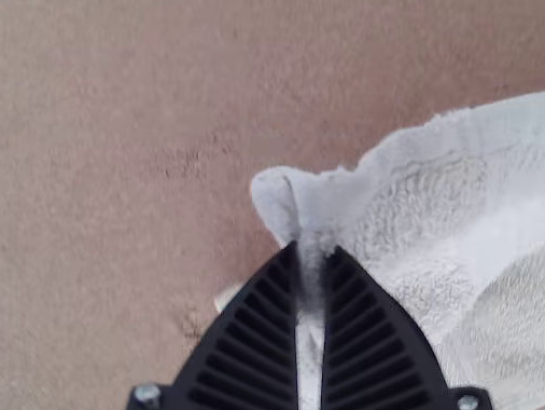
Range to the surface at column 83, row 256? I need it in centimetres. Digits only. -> 25.0
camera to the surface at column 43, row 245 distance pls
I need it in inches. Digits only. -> 9.9
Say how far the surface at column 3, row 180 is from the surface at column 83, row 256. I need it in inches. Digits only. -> 2.2
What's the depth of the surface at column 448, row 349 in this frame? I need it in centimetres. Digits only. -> 17.7
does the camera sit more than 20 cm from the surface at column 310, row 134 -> Yes.
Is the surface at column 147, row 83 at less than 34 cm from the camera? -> Yes.
